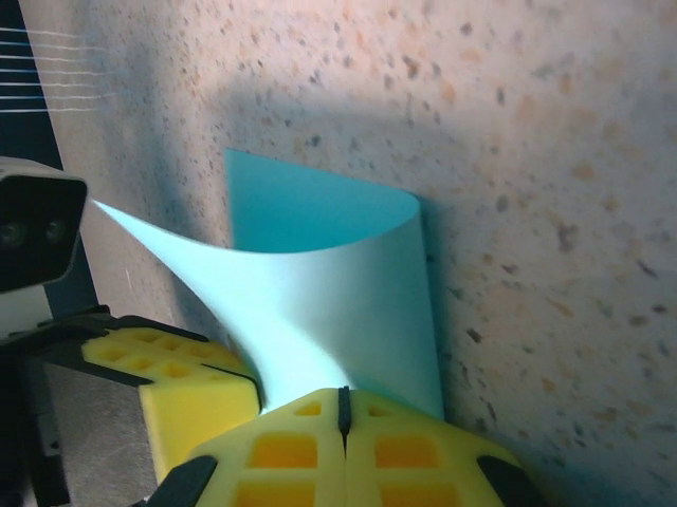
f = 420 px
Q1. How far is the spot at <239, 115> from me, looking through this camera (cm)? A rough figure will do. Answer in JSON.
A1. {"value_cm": 12}

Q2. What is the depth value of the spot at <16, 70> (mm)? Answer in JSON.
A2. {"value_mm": 585}

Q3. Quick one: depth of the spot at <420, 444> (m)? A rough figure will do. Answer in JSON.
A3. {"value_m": 0.07}

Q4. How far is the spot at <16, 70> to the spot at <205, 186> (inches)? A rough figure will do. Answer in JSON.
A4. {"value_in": 25}

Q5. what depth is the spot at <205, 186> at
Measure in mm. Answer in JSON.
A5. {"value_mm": 152}

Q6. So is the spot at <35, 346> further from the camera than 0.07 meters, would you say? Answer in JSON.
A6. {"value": true}

